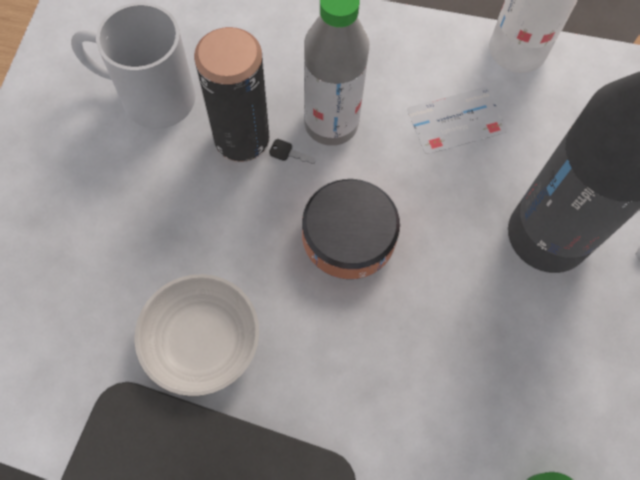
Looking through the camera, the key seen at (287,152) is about 0.649 m away.
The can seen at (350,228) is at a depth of 0.587 m.
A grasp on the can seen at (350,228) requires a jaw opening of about 0.083 m.
